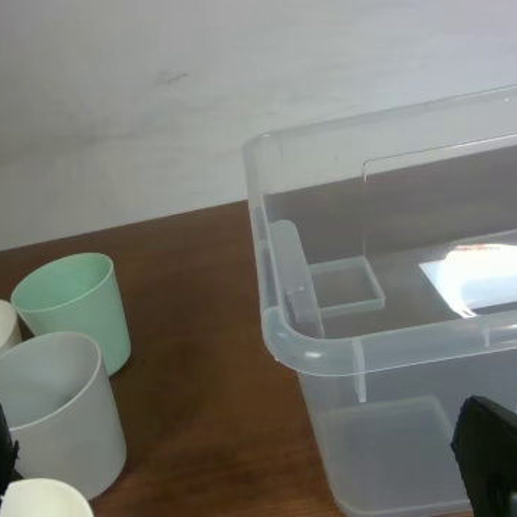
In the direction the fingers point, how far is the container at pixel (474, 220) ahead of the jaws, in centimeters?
32.2 centimeters

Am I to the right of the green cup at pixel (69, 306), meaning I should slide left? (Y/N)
Y

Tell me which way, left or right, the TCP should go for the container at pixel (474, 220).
right

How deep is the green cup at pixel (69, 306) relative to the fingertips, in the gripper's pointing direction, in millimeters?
199 millimeters

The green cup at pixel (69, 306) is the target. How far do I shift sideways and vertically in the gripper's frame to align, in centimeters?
11.5 centimeters left and 9.6 centimeters down

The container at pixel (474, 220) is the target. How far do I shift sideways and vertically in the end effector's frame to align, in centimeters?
21.3 centimeters right and 8.1 centimeters down

